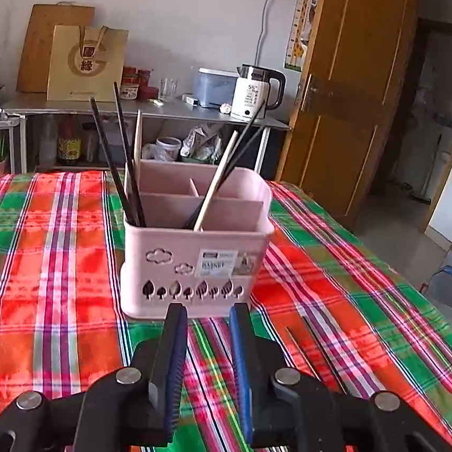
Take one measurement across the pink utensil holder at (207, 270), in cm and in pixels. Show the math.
Real span ≈ 13.7 cm
Edge pixels: (125, 237), (266, 249)
Span in the image = √((266 - 125)² + (249 - 237)²) = 142 px
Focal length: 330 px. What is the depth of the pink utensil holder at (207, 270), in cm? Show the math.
Distance = focal length × real span / span in the image = 330 × 13.7 / 142 = 31.8 cm
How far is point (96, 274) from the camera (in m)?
0.372
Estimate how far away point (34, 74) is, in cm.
122.2
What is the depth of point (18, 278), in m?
0.335
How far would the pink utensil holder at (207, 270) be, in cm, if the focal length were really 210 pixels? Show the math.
Distance = focal length × real span / span in the image = 210 × 13.7 / 142 = 20.3 cm
